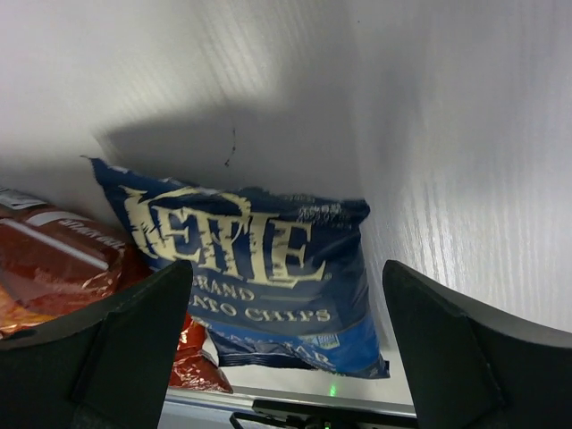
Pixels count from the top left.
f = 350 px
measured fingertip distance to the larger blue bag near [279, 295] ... 1.6 cm
